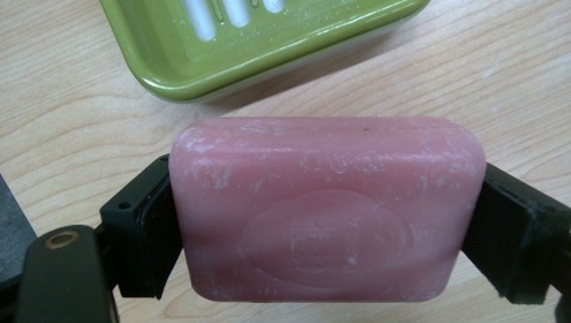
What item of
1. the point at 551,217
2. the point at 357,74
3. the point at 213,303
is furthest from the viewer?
the point at 213,303

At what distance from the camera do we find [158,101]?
5.96 inches

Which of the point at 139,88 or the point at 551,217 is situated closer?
the point at 551,217

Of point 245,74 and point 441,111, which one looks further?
point 441,111

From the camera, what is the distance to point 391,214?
72mm

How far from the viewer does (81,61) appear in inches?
5.89

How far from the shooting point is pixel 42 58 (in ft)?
0.493

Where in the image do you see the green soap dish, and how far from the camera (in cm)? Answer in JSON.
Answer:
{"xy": [204, 74], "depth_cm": 11.6}

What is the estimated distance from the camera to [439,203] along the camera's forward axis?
71 mm

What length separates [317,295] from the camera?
0.272ft

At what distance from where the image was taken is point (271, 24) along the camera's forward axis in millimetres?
134

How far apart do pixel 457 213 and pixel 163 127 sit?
13.8 cm

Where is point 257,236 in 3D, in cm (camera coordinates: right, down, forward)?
(-0.7, 1.9, 7.5)

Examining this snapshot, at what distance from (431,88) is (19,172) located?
227mm

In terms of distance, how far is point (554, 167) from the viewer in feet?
0.500

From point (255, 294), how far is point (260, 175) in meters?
0.038

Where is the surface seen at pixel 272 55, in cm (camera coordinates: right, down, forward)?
(-0.5, -4.1, 11.3)

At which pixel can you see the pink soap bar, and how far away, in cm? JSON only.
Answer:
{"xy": [326, 207], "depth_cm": 7.1}

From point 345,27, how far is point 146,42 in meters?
0.080
